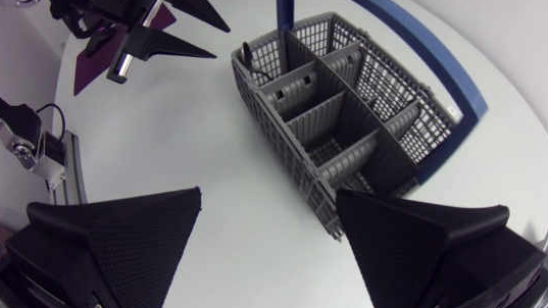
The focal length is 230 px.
does the spot at pixel x=312, y=57 sit closer to the lens than the spot at pixel x=72, y=105 does
Write 1 for yes and 0 for no.
Answer:
1
Quick one: depth of the basket @ x=351, y=115 in inches? Just the number.
Answer:
8.8
Guess how far the spot at pixel x=454, y=79 is from the lens. [inches] Just the number.
Answer:
3.4
Estimate how far from the lens the spot at pixel x=334, y=118 is. [inches] Just the number.
Answer:
9.8
